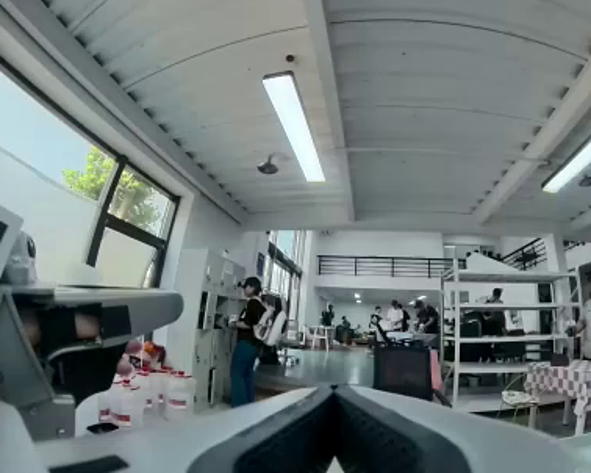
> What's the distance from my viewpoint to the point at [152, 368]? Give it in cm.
213.2 centimeters from the camera.
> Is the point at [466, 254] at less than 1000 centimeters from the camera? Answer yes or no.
yes
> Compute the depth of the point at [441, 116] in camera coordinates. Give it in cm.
Approximately 175.8 centimeters.
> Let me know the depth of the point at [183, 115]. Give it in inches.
The camera is 86.4 inches from the point at [183, 115].
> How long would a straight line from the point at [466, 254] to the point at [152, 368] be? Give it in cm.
It's about 681.5 centimeters.
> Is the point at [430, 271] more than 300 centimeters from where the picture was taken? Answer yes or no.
yes
